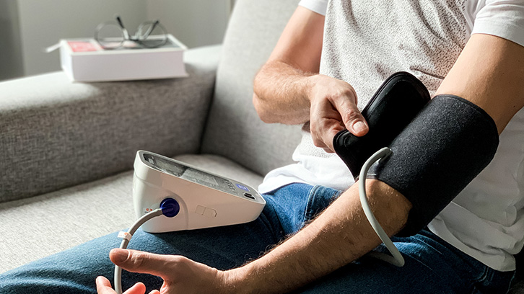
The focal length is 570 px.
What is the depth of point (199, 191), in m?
0.860
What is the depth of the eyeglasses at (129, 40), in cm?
151.5
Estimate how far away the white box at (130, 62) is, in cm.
139.7
